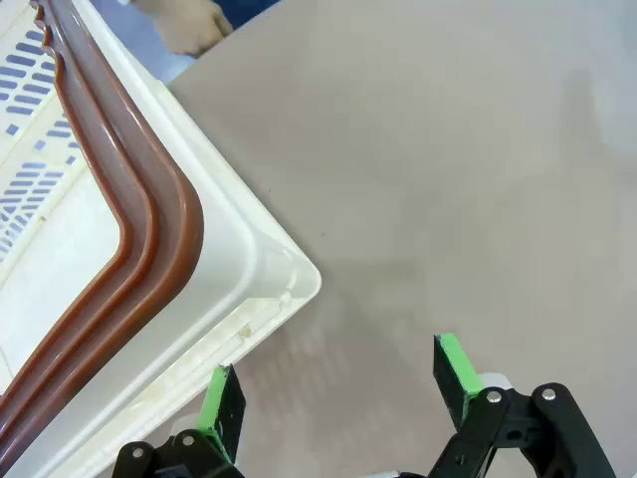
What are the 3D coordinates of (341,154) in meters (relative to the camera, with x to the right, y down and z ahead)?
(0.018, -0.071, 0.278)

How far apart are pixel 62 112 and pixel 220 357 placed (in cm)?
24.5

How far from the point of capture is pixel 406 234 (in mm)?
263

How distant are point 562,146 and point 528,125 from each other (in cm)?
3.7

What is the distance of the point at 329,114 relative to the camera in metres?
0.285

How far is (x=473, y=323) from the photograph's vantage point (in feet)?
0.811

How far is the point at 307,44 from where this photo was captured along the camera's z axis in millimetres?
299

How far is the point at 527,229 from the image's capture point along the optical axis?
25.1cm

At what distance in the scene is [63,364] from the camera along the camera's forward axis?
2.61 inches

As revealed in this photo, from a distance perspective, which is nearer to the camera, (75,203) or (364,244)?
(364,244)

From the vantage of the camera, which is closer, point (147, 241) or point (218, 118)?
point (147, 241)

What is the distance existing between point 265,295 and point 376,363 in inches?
5.31

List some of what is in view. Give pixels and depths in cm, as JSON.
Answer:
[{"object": "dark brown-red handle", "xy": [150, 240], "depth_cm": 6.6}]

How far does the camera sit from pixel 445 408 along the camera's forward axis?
24.1cm

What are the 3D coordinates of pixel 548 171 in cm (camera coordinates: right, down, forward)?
(19.0, -6.1, 25.3)

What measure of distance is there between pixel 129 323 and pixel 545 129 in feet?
1.064

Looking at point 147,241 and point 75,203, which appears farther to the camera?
point 75,203

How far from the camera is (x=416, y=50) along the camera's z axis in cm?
28.3
